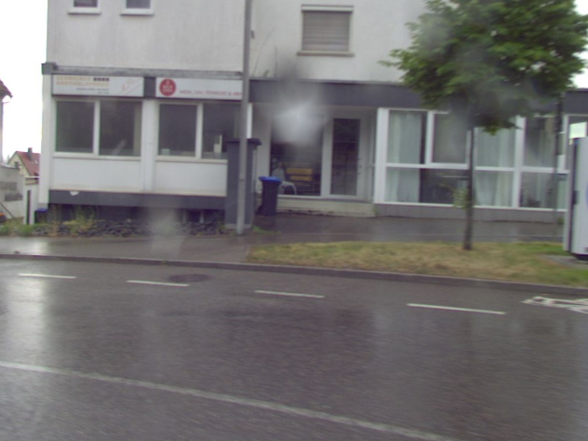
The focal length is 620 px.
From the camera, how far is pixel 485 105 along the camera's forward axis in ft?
33.0

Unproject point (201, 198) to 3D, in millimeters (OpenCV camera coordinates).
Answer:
(-2426, -569, 16043)

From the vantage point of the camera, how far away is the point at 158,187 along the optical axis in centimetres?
1602

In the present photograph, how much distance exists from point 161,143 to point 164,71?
1.85 meters

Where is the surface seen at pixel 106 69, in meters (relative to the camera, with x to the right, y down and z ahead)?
(-4.97, -3.90, 15.94)

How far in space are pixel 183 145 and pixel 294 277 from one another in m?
7.70

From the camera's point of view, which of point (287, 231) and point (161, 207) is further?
point (161, 207)

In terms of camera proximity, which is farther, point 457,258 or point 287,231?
point 287,231

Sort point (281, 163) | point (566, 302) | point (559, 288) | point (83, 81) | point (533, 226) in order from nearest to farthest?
point (566, 302)
point (559, 288)
point (83, 81)
point (533, 226)
point (281, 163)

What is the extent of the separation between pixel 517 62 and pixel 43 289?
494 inches

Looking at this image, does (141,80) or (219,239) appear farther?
(141,80)

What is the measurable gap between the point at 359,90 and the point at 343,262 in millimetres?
7412

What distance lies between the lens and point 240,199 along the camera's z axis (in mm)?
13764

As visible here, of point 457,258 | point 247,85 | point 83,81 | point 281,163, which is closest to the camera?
point 457,258

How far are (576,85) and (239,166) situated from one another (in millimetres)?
6706

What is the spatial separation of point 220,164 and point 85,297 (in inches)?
194

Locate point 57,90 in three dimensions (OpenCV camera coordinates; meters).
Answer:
(-6.15, -3.29, 15.50)

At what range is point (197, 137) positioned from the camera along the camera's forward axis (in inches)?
629

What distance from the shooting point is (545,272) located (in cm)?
863

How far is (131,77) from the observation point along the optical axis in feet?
51.5

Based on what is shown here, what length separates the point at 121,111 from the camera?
1584 centimetres

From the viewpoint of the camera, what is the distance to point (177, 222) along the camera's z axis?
16.3m

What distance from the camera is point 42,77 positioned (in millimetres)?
15641
